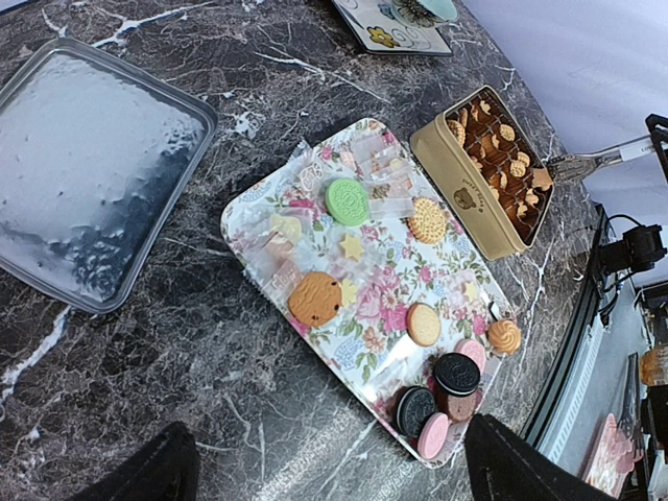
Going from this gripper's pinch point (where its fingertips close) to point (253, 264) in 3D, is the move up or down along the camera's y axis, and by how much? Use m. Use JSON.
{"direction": "up", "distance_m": 0.045}

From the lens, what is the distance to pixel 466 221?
0.392 metres

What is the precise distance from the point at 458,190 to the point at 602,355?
499 mm

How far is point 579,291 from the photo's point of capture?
0.528 m

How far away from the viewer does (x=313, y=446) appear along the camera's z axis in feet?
0.810

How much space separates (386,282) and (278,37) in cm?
28.4

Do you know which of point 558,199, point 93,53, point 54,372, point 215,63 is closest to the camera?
point 54,372

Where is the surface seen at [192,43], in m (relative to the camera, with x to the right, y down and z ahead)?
(-0.128, -0.201, 0.289)

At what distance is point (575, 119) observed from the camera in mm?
671

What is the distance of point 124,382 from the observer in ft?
0.653

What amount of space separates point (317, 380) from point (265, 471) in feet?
0.267

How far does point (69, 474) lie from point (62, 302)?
0.116 m

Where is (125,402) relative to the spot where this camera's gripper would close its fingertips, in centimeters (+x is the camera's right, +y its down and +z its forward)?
(-13.3, 4.4, 10.3)

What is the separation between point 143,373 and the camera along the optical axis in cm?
20.7

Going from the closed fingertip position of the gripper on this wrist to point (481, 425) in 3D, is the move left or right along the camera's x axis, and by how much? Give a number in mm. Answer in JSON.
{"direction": "right", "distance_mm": 40}

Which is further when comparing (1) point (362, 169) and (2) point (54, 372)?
(1) point (362, 169)

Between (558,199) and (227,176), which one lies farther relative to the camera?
(558,199)

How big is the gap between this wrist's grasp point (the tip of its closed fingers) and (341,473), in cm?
20.1

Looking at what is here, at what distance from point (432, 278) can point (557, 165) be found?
291 mm

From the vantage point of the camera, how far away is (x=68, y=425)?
171 mm

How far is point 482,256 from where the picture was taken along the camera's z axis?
1.313 ft

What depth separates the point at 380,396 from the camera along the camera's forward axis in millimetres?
281

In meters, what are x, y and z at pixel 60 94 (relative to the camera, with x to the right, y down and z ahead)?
(-0.214, -0.127, 0.215)

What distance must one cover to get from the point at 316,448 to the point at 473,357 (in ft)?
0.615

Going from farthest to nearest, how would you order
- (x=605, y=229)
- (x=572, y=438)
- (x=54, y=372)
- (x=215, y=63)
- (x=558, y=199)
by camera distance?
(x=605, y=229) → (x=558, y=199) → (x=572, y=438) → (x=215, y=63) → (x=54, y=372)

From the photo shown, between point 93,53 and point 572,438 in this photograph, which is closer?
point 93,53

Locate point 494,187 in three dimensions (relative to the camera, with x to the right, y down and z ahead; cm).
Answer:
(19.4, -7.4, 37.6)
